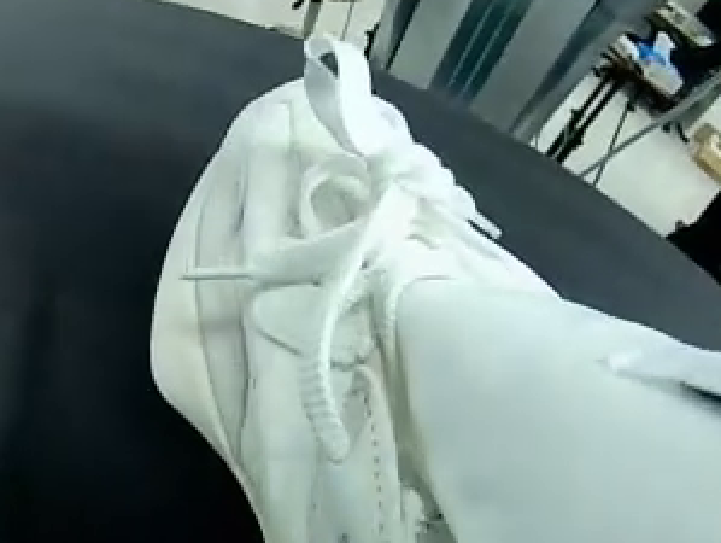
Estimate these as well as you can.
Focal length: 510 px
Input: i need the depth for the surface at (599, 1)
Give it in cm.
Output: I'd estimate 62.2 cm.
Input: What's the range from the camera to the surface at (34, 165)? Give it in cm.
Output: It's roughly 29.4 cm from the lens.
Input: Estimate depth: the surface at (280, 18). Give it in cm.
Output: Depth: 224.9 cm.
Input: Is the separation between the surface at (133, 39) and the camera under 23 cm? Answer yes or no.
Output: no
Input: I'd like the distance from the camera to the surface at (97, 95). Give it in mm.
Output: Maybe 356 mm.
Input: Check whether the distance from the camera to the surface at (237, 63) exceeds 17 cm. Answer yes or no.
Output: yes
